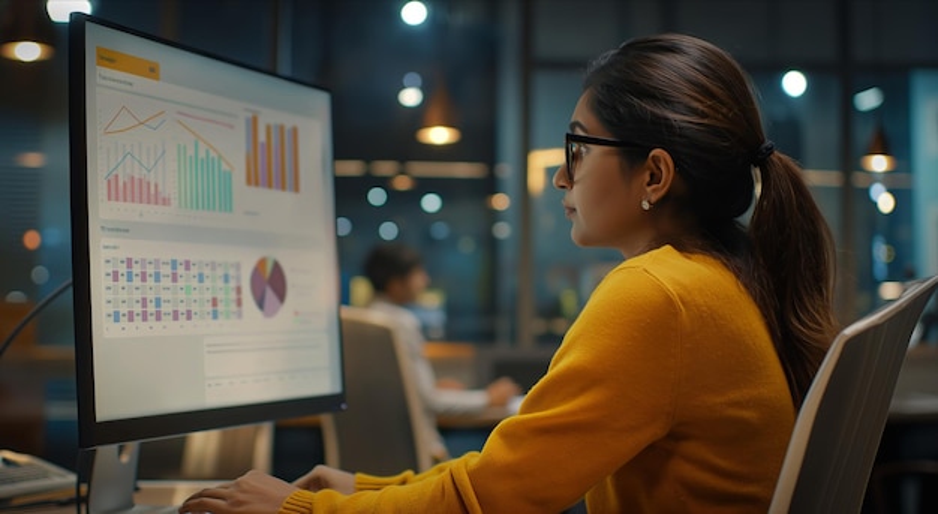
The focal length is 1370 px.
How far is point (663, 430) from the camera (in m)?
1.785
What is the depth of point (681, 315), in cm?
177.5
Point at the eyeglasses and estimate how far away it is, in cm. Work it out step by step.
Pixel: (580, 143)
Opposite edges: (565, 153), (643, 147)
Size in the image = √((643 - 565)² + (153 - 147)²) = 78 px
Actual size ≈ 11.7 cm
Distance from the camera = focal length · actual size / size in the image = 1370 · 11.7 / 78 = 205.5 cm
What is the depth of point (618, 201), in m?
2.009
